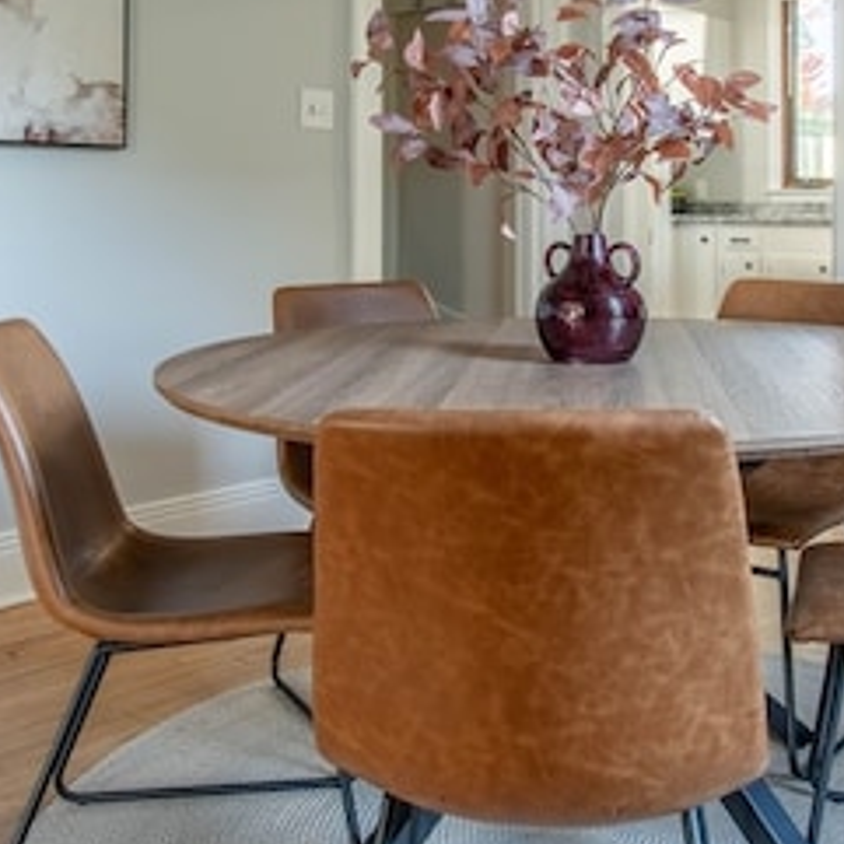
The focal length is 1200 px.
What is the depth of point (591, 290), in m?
1.746
